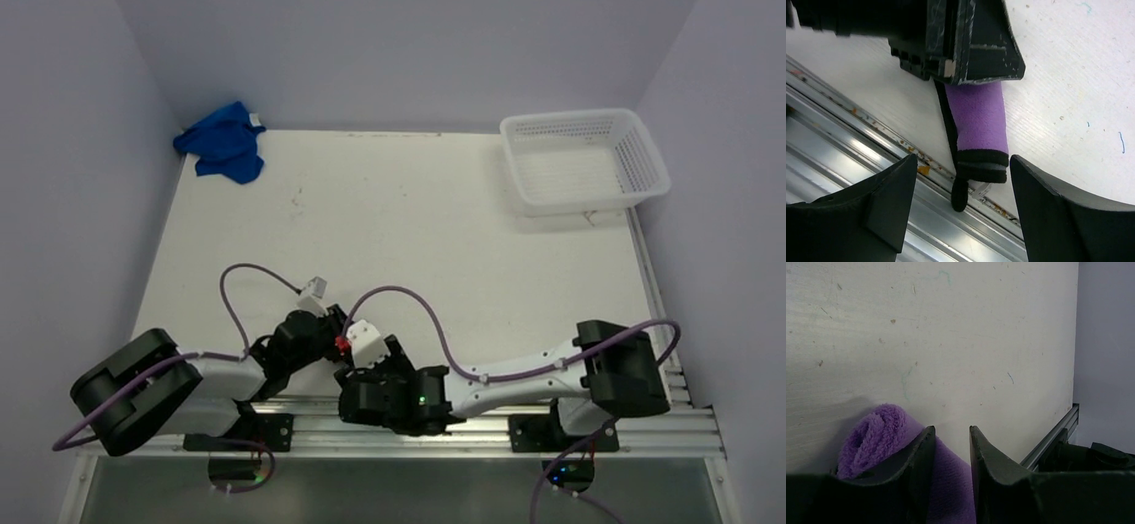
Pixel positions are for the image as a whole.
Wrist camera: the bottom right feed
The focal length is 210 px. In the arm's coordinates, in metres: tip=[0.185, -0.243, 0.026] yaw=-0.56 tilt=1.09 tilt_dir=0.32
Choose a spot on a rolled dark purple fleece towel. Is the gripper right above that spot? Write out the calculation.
Rolled dark purple fleece towel: pixel (876, 436)
Where the gripper would land: (926, 424)
Error right in the picture ≈ -0.055 m
Error up in the picture ≈ 0.007 m (measured in the arm's xy plane; from this camera angle, the point appears below the landing spot)
Picture right, in the arm's axes = (cos(yaw), sin(yaw)) = (cos(-0.56), sin(-0.56)) = (0.847, -0.531)
Picture up, in the arm's axes = (-sin(yaw), cos(yaw)) = (0.531, 0.847)
Move = error right × picture right + error up × picture up = -0.055 × (0.847, -0.531) + 0.007 × (0.531, 0.847) = (-0.043, 0.035) m
New position = tip + move = (0.185, -0.243) + (-0.043, 0.035) = (0.142, -0.208) m
Distance to move = √((-0.043)² + 0.035²) = 0.055 m
Lined up (within 0.02 m)? 0.055 ≥ 0.02, so no
